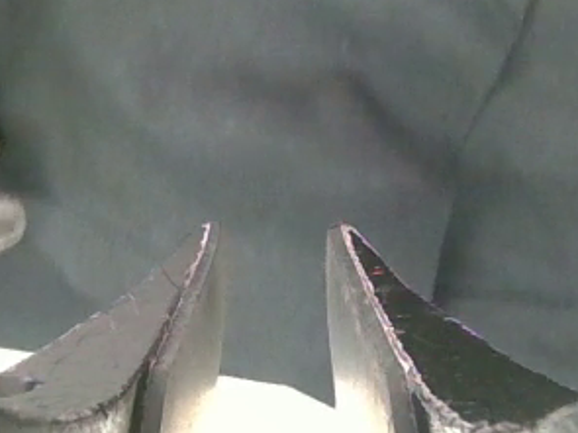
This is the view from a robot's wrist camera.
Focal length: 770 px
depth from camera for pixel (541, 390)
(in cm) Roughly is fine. 8
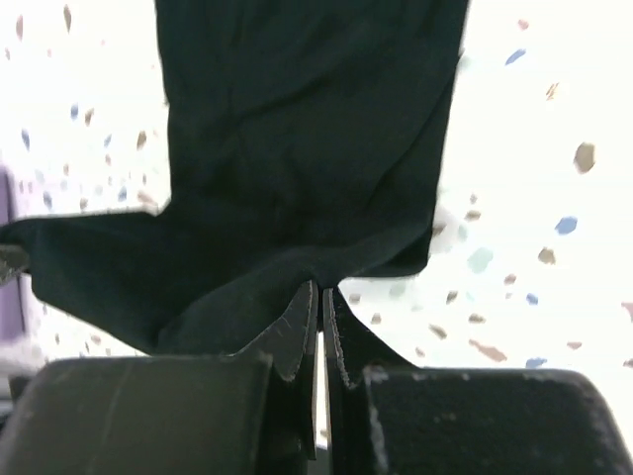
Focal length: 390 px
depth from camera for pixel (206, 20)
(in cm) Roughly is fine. 33
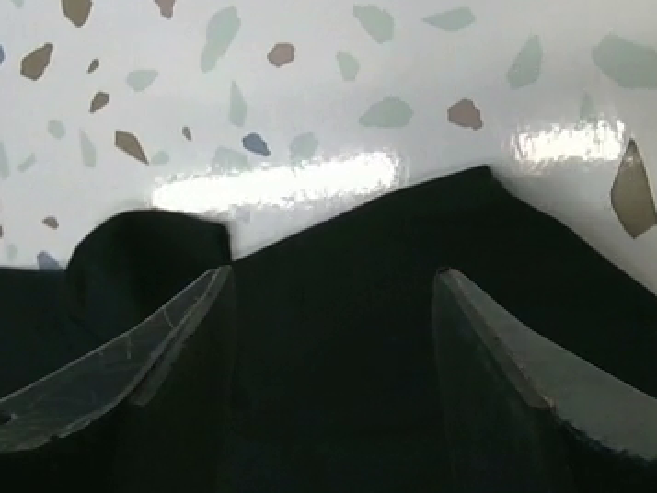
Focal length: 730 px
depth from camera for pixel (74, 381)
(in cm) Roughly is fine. 9
